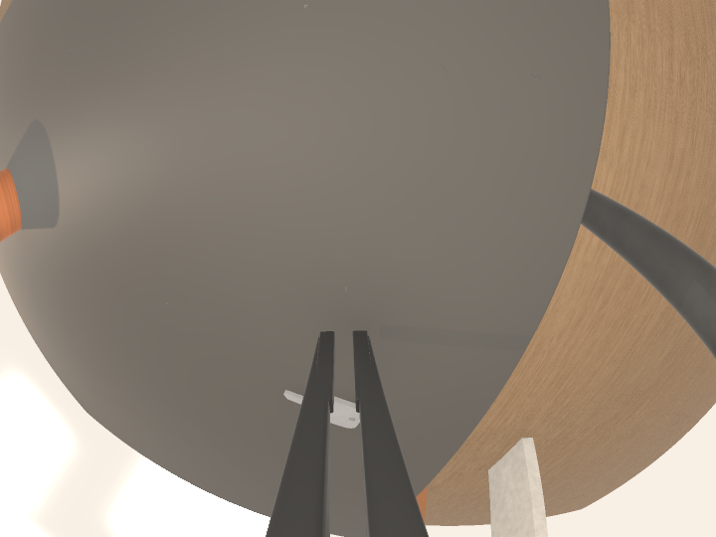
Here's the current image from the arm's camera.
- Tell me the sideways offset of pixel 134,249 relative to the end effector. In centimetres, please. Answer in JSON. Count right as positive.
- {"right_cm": -11.5}
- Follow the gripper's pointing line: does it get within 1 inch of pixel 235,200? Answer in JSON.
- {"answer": false}
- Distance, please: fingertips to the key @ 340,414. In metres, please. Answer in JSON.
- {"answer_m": 0.066}
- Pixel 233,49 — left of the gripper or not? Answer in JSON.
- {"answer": true}
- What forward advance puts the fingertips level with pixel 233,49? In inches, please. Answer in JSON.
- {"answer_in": 0.4}
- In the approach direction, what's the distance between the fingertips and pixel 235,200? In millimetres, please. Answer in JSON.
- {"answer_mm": 14}
